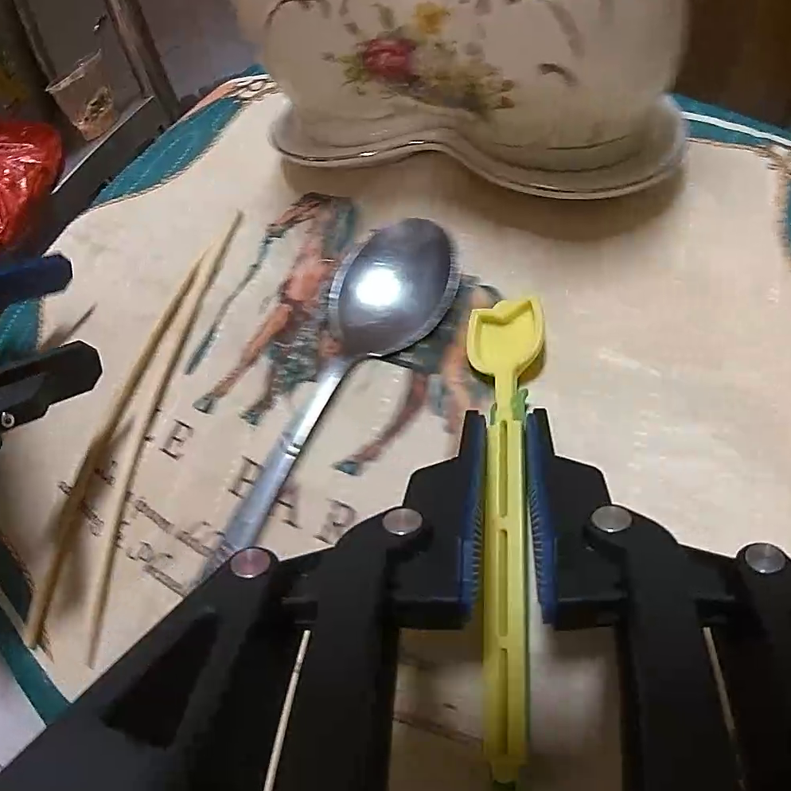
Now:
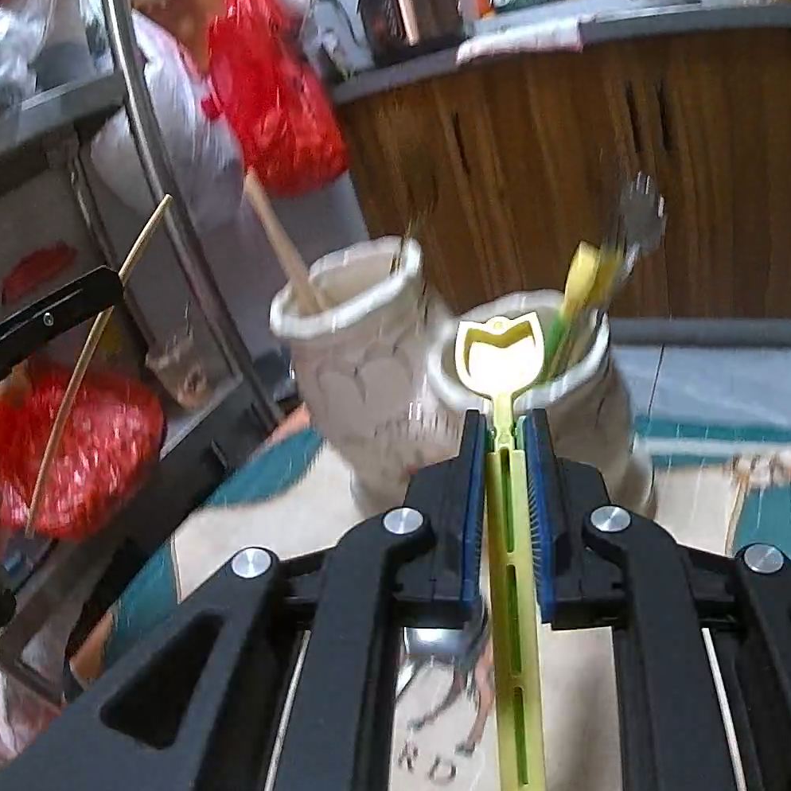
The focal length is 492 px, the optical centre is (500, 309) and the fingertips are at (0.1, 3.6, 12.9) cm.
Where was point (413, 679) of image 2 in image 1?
[342, 390]
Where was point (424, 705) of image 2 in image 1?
[363, 432]
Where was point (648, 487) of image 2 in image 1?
[675, 142]
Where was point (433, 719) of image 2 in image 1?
[378, 452]
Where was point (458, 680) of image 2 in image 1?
[417, 387]
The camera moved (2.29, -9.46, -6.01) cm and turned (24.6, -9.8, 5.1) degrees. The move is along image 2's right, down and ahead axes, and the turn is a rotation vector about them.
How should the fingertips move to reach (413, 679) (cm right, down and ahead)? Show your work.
Match in image 1: (342, 390)
Lens distortion: too large to triangulate
Depth by eye ≈ 18.6 cm
Right of the camera ≈ -4.2 cm
Down from the camera ≈ 18.0 cm
From the fingertips = (right, down, depth) - fingertips = (-4.2, 18.0, 18.6) - (0.1, 3.6, 12.9) = (-4.3, 14.4, 5.7) cm
Would closing now pinch that exact spot? no
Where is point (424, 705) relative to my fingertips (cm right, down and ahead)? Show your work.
Match in image 1: (363, 432)
Lens distortion: too large to triangulate
Depth by eye ≈ 17.3 cm
Right of the camera ≈ -3.6 cm
Down from the camera ≈ 18.6 cm
From the fingertips = (right, down, depth) - fingertips = (-3.6, 18.6, 17.3) - (0.1, 3.6, 12.9) = (-3.7, 15.0, 4.4) cm
Would closing now pinch that exact spot? no
